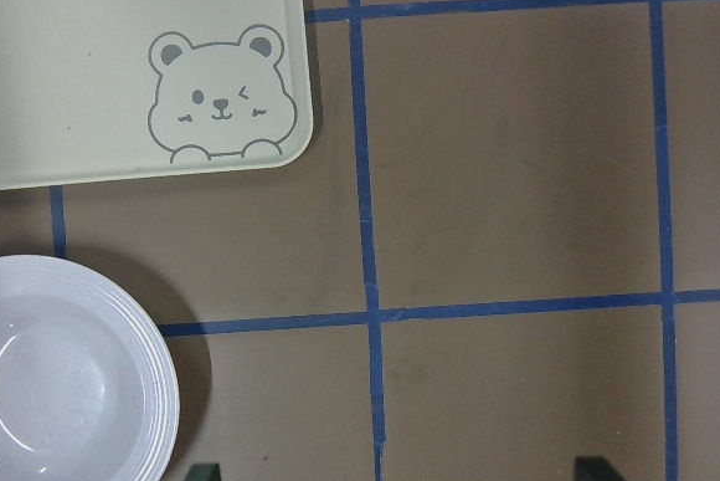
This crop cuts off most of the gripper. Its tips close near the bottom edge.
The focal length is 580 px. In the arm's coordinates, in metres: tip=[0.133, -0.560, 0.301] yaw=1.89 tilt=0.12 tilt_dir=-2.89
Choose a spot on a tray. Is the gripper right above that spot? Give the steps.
Tray: at (96, 72)
Where the gripper would land: (365, 340)
Gap right in the picture: about -0.206 m
Gap up in the picture: about 0.215 m
Picture right, in the arm's axes = (cos(yaw), sin(yaw)) = (cos(1.89), sin(1.89)) = (-0.314, 0.949)
Picture up, in the arm's axes = (-sin(yaw), cos(yaw)) = (-0.949, -0.314)
Move = gap right * picture right + gap up * picture up = -0.206 * (-0.314, 0.949) + 0.215 * (-0.949, -0.314) = (-0.139, -0.263) m
Goal = tip + move = (0.133, -0.560) + (-0.139, -0.263) = (-0.006, -0.823) m
Distance to move = sqrt((-0.139)^2 + (-0.263)^2) = 0.297 m
Lined up (within 0.02 m)? 0.297 >= 0.02, so no
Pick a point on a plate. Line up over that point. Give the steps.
Plate: at (66, 383)
Where the gripper would land: (365, 340)
Gap right in the picture: about -0.240 m
Gap up in the picture: about -0.029 m
Picture right, in the arm's axes = (cos(yaw), sin(yaw)) = (cos(1.89), sin(1.89)) = (-0.314, 0.949)
Picture up, in the arm's axes = (-sin(yaw), cos(yaw)) = (-0.949, -0.314)
Move = gap right * picture right + gap up * picture up = -0.240 * (-0.314, 0.949) + (-0.029) * (-0.949, -0.314) = (0.103, -0.219) m
Goal = tip + move = (0.133, -0.560) + (0.103, -0.219) = (0.236, -0.779) m
Distance to move = sqrt(0.103^2 + (-0.219)^2) = 0.242 m
Lined up before moving (within 0.02 m)? 0.242 >= 0.02, so no
